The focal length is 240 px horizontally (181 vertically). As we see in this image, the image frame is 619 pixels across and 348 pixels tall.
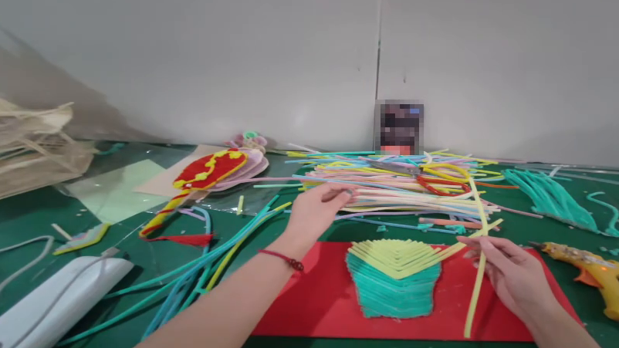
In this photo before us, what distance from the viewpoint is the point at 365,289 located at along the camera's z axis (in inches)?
10.79

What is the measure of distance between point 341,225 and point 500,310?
0.263 metres

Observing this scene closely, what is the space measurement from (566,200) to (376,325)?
436mm

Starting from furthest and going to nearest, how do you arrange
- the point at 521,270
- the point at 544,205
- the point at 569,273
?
1. the point at 544,205
2. the point at 569,273
3. the point at 521,270

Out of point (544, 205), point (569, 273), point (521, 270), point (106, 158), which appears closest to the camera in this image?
point (521, 270)

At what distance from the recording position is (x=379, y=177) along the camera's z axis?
1.410 feet

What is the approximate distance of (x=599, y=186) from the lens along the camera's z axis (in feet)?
1.196

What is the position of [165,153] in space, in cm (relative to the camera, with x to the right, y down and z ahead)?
(-32.2, -5.8, 67.9)

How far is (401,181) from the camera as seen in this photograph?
416mm

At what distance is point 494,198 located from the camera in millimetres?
391

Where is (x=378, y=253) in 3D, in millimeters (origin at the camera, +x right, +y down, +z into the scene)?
(96, 148, 312)

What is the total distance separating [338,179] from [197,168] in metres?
0.287

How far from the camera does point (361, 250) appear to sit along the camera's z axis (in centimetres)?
32.2

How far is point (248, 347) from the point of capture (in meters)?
0.261

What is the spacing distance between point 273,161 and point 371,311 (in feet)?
1.471

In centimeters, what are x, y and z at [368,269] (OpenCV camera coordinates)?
(7.6, 16.8, 29.4)

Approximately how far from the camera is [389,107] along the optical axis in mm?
468

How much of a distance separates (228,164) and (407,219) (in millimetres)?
373

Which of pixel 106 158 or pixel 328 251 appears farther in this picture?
pixel 106 158

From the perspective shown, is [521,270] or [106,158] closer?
[521,270]

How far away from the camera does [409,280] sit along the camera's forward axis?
0.883ft

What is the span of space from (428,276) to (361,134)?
40.8 cm

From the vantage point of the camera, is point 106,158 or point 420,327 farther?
point 106,158
